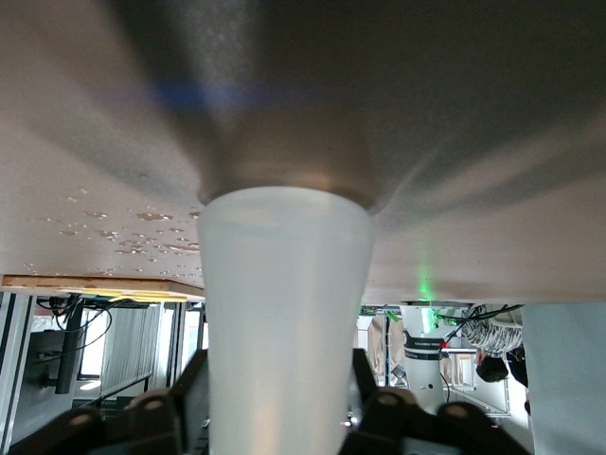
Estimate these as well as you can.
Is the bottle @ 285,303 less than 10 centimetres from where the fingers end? yes
